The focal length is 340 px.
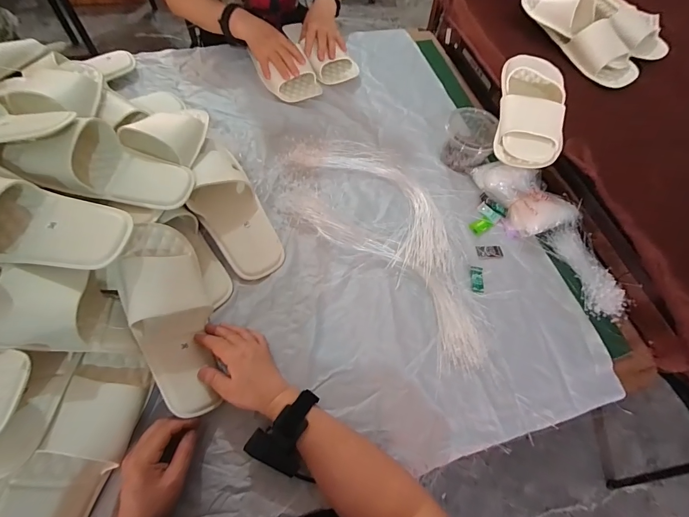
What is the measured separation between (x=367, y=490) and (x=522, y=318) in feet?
1.18

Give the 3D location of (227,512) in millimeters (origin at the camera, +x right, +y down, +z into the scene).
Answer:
(-146, 318, 425)

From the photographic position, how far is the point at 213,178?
556 millimetres

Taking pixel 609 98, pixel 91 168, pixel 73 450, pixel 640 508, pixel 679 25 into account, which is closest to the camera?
pixel 73 450

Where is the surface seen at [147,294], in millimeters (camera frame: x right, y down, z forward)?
(-250, 46, 431)

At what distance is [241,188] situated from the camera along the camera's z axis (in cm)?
60.2

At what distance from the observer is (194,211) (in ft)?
1.87

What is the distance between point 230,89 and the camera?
0.77 meters

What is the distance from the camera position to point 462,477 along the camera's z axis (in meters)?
1.03

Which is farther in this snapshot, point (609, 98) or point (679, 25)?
point (679, 25)

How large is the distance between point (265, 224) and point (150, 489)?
38.6 cm

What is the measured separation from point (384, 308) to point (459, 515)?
0.84 metres

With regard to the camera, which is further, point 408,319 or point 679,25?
point 679,25

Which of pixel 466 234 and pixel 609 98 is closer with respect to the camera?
pixel 466 234

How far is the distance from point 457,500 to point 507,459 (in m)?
0.20

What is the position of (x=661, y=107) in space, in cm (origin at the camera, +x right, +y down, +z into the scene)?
(64.9, -30.8, 69.4)

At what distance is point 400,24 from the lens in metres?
2.10

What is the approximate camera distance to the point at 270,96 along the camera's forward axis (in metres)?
0.76

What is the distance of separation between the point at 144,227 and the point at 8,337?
0.626 feet

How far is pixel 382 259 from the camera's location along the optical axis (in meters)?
0.58

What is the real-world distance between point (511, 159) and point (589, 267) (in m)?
0.23

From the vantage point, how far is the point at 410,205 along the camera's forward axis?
0.64m

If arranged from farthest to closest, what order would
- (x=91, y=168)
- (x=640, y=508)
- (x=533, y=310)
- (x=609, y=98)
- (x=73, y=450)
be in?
(x=640, y=508), (x=609, y=98), (x=533, y=310), (x=91, y=168), (x=73, y=450)
